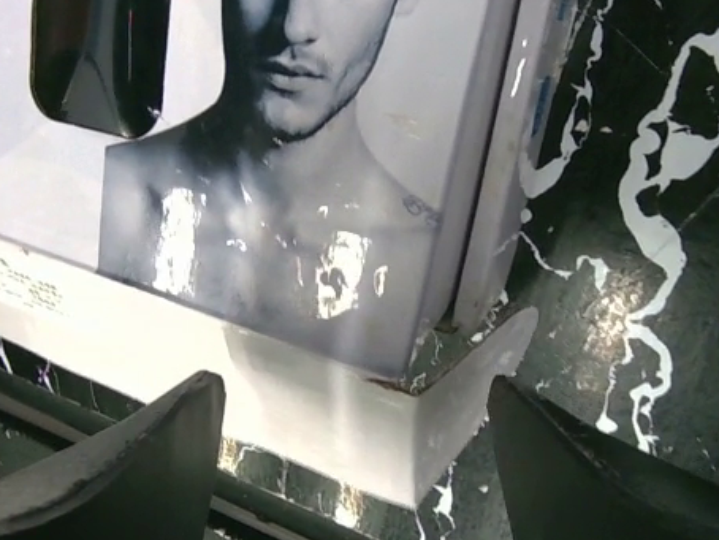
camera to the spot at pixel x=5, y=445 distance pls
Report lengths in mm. The depth is 399 millimetres.
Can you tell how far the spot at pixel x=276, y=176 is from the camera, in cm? It's about 13.9 centimetres away.
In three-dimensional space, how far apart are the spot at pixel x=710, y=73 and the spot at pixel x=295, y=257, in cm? Around 13.0 centimetres.
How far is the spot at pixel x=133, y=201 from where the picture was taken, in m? The spot at pixel x=133, y=201 sits about 0.157 metres away.
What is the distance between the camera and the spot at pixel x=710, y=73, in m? It's 0.176 metres away.
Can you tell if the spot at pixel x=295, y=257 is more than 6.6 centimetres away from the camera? Yes.
